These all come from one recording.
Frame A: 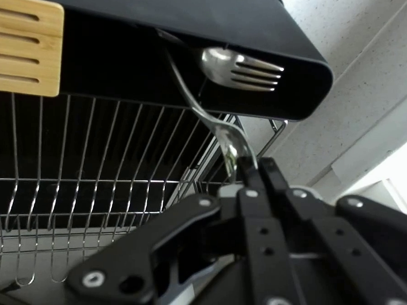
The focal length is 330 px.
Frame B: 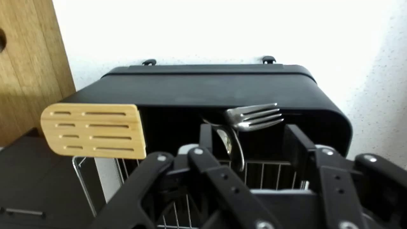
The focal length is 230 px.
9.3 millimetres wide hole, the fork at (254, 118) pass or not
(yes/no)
No

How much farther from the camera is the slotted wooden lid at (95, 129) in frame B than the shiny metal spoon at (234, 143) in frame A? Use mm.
76 millimetres

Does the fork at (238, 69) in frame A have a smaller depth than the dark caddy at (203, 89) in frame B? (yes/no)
Yes

